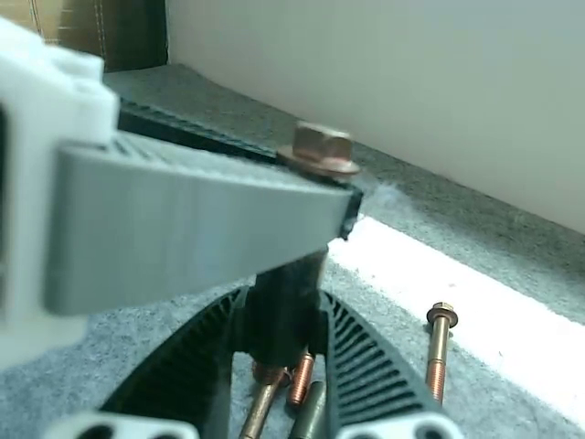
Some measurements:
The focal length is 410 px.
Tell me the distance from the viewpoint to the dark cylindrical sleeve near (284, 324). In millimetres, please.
113 millimetres.
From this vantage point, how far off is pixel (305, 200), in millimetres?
84 millimetres.
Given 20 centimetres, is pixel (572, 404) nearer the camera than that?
Nope.
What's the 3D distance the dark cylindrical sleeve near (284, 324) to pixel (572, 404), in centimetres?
22.6 centimetres.
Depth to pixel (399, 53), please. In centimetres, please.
45.9 centimetres.
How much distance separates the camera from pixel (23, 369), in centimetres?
22.3 centimetres.
